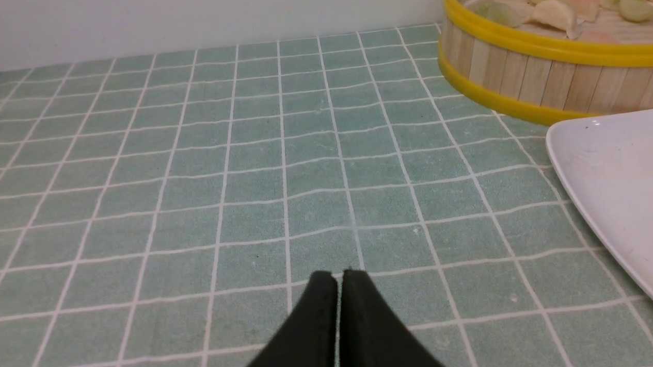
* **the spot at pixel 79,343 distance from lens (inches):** 10
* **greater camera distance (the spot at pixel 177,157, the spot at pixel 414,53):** spot at pixel 414,53
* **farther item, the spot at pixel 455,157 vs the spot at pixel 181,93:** spot at pixel 181,93
